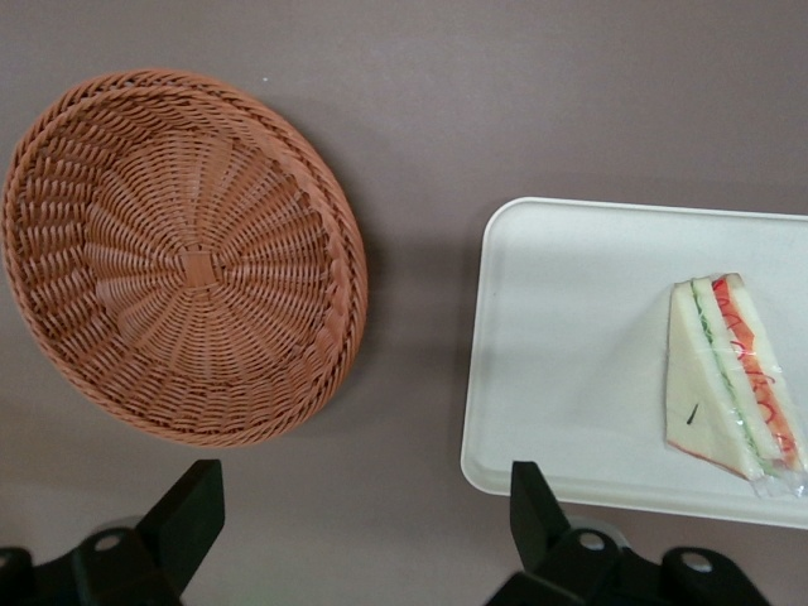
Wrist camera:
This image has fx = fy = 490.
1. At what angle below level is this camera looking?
72°.
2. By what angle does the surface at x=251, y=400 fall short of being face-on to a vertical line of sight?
58°.
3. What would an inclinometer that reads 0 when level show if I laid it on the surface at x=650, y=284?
0°.
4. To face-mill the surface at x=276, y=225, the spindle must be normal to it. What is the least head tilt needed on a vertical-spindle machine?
3°.
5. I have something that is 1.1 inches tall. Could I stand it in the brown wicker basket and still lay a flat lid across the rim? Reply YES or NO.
YES.
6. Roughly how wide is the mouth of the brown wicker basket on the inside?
10.7 inches.
